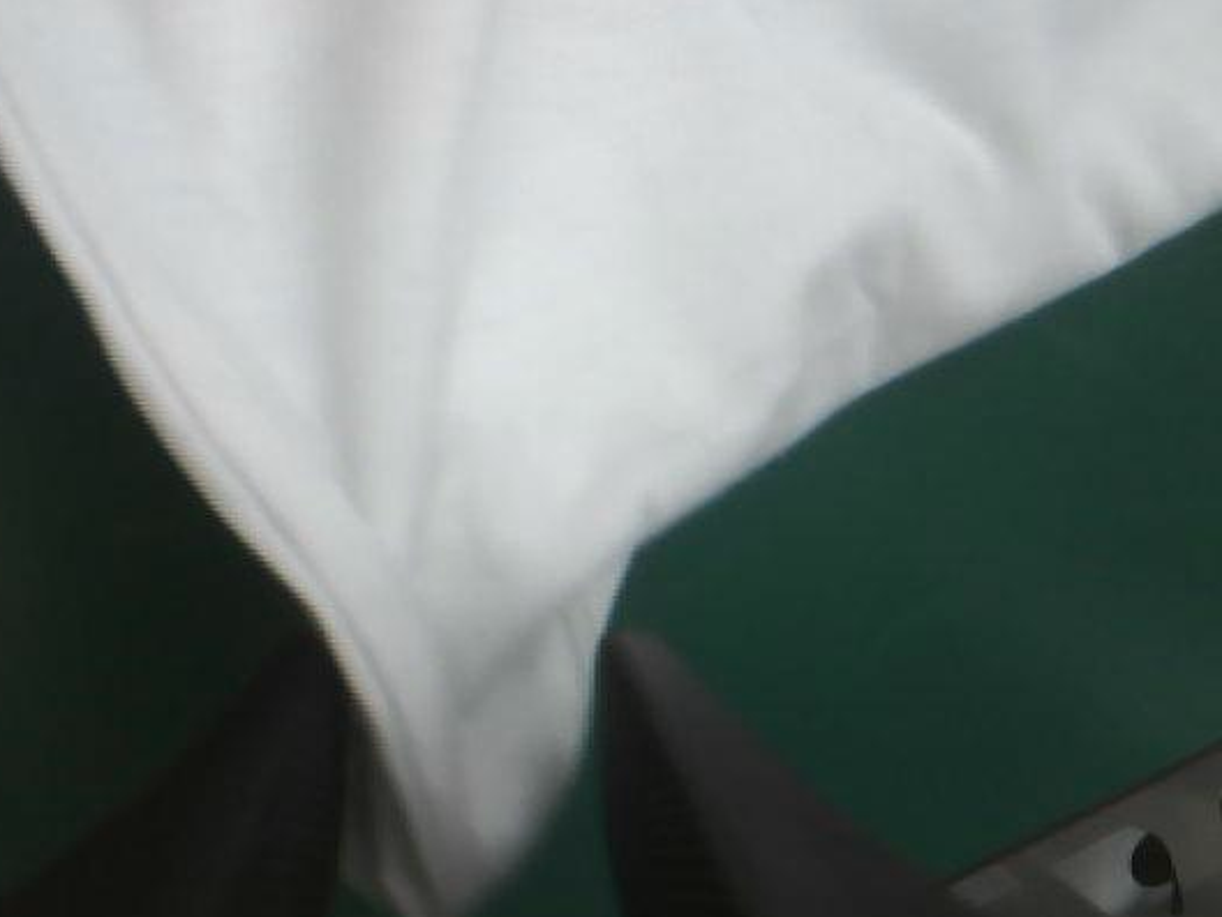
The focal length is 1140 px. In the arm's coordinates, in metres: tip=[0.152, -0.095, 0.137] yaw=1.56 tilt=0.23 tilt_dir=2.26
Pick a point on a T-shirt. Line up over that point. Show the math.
T-shirt: at (550, 266)
Spot straight below the gripper: (424, 560)
Error right in the image ≈ 0.023 m
Error up in the image ≈ 0.041 m
Image right, in the arm's axes = (cos(yaw), sin(yaw)) = (cos(1.56), sin(1.56)) = (0.011, 1.000)
Image up, in the arm's axes = (-sin(yaw), cos(yaw)) = (-1.000, 0.011)
Move = error right × image right + error up × image up = 0.023 × (0.011, 1.000) + 0.041 × (-1.000, 0.011) = (-0.041, 0.023) m
New position = tip + move = (0.152, -0.095) + (-0.041, 0.023) = (0.111, -0.072) m
Length of the move = √((-0.041)² + 0.023²) = 0.047 m
Lined up before the move (within 0.02 m)? 0.047 ≥ 0.02, so no
